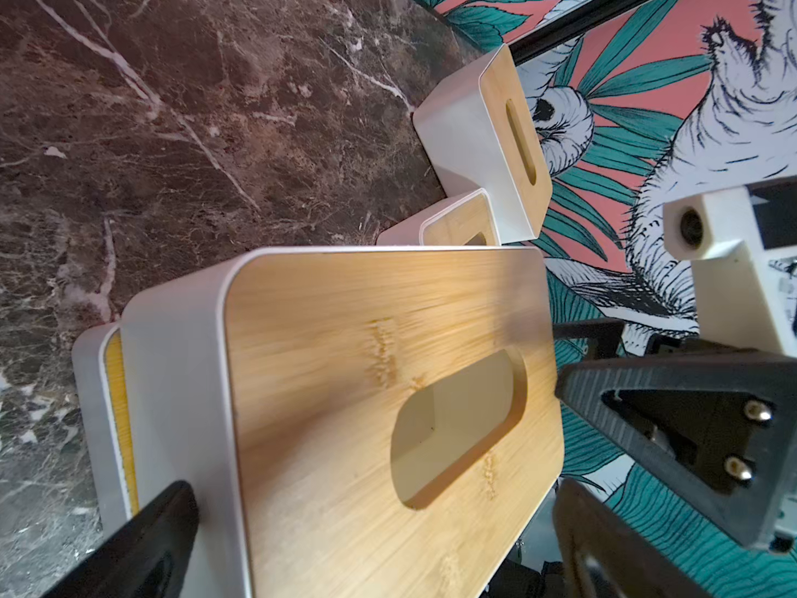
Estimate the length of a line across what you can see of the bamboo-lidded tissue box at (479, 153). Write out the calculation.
Real size ≈ 15.2 cm
Edge pixels: (434, 169), (536, 135)
Apparent size = √((536 - 434)² + (169 - 135)²) = 108 px
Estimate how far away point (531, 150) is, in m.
0.501
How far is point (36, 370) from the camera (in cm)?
19.5
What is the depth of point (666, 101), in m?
0.567
